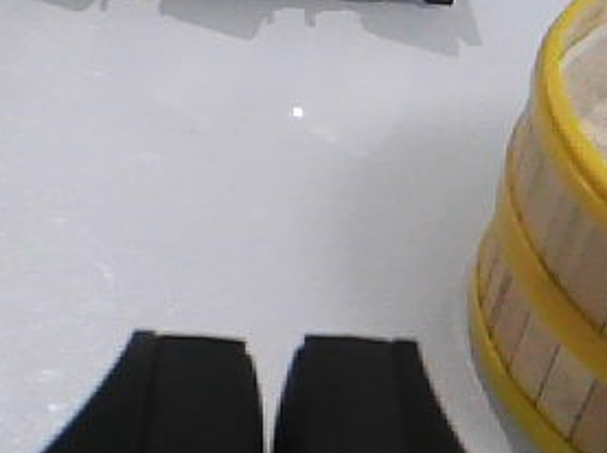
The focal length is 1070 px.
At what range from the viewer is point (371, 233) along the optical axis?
502mm

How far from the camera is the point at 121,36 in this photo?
59.5 centimetres

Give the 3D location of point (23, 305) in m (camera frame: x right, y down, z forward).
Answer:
(-0.115, 0.032, 0.441)

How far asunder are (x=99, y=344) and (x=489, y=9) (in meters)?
0.36

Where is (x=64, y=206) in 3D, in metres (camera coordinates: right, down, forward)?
(-0.109, -0.009, 0.488)

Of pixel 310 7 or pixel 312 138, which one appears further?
pixel 310 7

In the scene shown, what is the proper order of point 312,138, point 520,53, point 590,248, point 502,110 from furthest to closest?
point 520,53 → point 502,110 → point 312,138 → point 590,248

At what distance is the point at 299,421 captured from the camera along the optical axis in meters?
0.10

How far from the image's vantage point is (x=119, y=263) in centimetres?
46.6

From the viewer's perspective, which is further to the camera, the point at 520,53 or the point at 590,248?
the point at 520,53

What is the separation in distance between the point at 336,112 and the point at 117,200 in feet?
0.45

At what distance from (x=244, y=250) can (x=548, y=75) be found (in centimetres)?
16.9

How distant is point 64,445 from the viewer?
0.09 m

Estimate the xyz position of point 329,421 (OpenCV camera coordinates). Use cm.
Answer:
(0.2, 1.8, 10.1)

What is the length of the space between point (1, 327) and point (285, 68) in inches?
9.22

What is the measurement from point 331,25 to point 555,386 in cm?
30.1

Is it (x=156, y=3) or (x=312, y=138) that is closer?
(x=312, y=138)

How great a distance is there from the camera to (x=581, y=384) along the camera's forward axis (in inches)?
15.28

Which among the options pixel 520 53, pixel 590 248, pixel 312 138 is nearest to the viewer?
pixel 590 248

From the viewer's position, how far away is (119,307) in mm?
447

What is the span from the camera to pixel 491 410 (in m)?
0.43

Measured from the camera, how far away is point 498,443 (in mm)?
422

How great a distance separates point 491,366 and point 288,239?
0.363 feet
